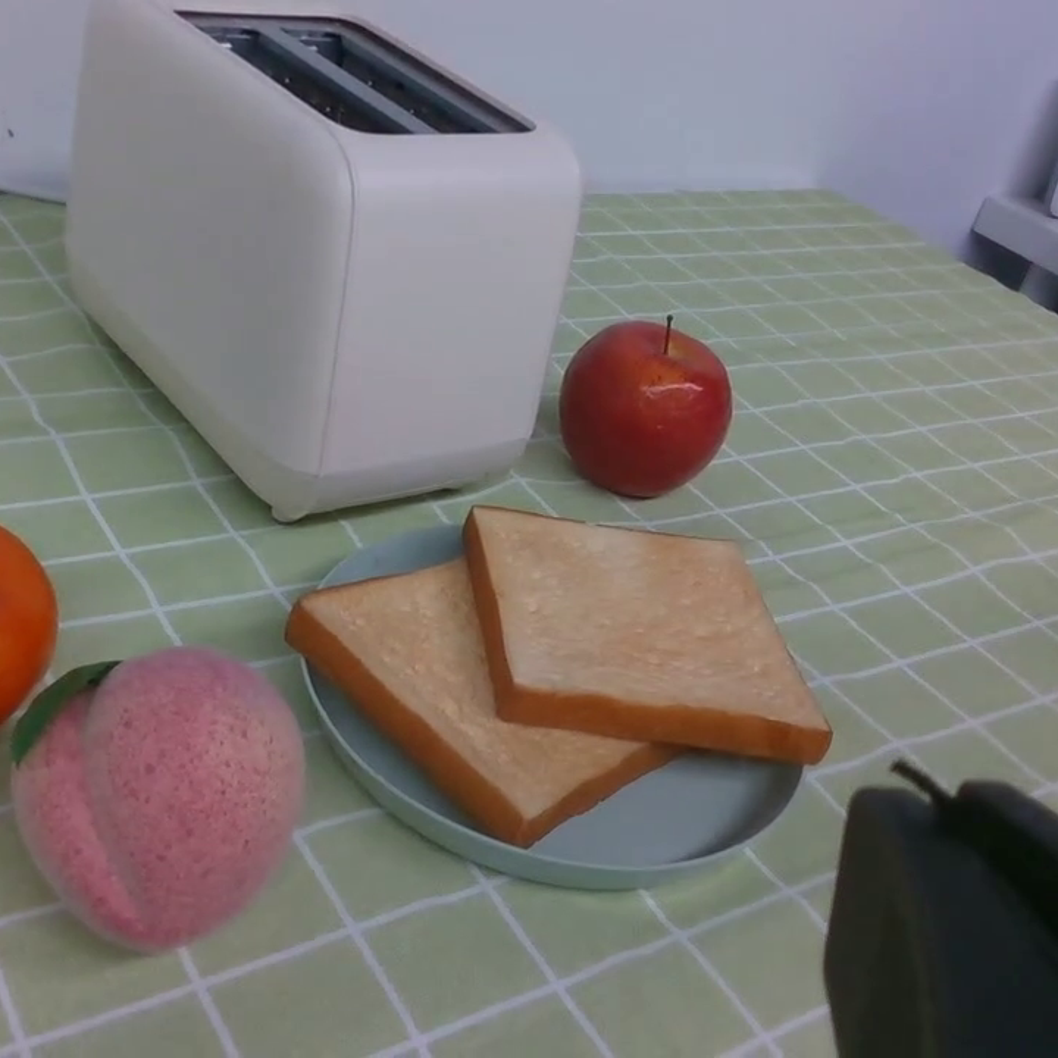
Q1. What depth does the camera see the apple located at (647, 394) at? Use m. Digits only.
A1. 0.593

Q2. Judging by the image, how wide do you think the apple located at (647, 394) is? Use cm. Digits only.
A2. 7.9

